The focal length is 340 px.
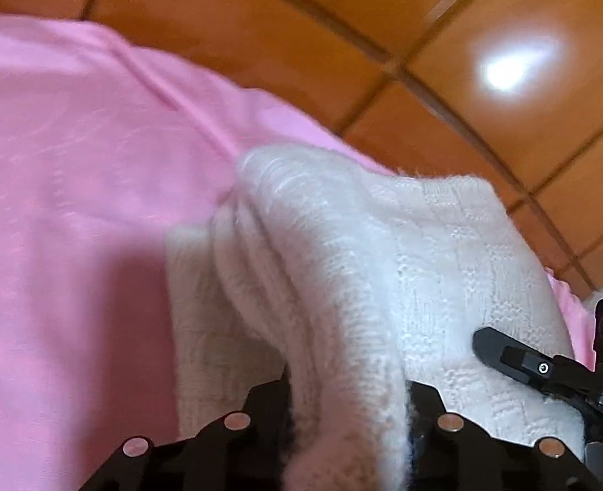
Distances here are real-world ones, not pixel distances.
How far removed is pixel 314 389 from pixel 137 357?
0.106 m

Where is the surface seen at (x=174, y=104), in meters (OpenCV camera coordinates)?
(-0.111, -0.122, 0.262)

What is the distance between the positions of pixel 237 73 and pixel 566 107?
0.514 m

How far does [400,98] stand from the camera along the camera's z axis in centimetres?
42.0

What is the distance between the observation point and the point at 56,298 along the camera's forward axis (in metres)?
0.129

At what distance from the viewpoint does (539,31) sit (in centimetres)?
32.2

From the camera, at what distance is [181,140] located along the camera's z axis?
9.72 inches

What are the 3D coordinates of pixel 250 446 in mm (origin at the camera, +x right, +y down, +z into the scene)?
(-13, 48, 71)

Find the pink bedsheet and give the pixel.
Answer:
(36, 215)

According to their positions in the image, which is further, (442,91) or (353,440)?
(442,91)

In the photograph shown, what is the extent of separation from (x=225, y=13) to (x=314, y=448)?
1.366 ft

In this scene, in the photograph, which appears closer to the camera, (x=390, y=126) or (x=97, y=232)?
(x=97, y=232)

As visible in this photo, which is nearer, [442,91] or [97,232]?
[97,232]

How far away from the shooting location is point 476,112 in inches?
17.06

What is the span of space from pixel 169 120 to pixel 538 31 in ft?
1.591

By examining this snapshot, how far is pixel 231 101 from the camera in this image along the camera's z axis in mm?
327

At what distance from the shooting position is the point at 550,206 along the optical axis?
56.8 cm

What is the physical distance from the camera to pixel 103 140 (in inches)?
7.75

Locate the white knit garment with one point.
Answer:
(396, 259)
